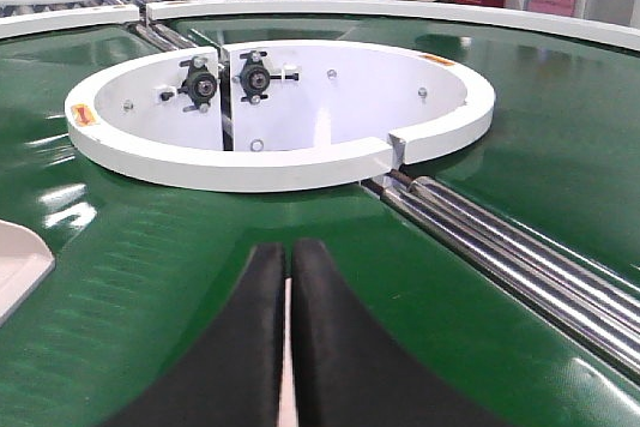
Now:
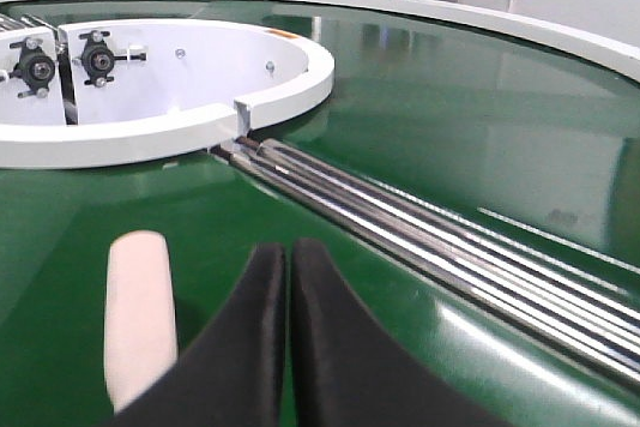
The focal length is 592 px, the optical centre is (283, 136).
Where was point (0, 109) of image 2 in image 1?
[168, 122]
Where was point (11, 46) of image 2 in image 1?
[181, 64]
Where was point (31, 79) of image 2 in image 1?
[196, 96]
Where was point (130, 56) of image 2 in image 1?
[284, 76]
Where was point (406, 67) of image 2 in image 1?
[575, 102]
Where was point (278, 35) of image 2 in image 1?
[433, 61]
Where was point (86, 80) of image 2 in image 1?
[243, 97]
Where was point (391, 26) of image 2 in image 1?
[554, 50]
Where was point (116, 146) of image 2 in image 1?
[275, 175]
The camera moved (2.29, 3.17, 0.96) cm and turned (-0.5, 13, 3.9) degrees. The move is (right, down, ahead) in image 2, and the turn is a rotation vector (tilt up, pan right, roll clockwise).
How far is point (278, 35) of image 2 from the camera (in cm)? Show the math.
Same point in image 1: (433, 61)
Lens distortion: small
With the camera's turn undone = (433, 61) rotated by (0.5, -13, -3.9) degrees = (290, 53)
Parallax in y = 53 - 35 = 18 px
Pixels from centre = 53 - 136 = -83 px
Depth = (focal length * move down - pixels from centre * move ahead) / parallax = (592 * 3.17 - (-83) * 0.96) / 18 = (1876.64 - (-79.68)) / 18 = 1956.32 / 18 = 108.7 cm
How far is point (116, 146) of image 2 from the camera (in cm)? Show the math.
Same point in image 1: (275, 175)
Lens distortion: small
With the camera's turn undone = (275, 175) rotated by (0.5, -13, -3.9) degrees = (141, 176)
Parallax in y = 176 - 146 = 30 px
Pixels from centre = 176 - 136 = 40 px
Depth = (focal length * move down - pixels from centre * move ahead) / parallax = (592 * 3.17 - 40 * 0.96) / 30 = (1876.64 - 38.4) / 30 = 1838.24 / 30 = 61.3 cm
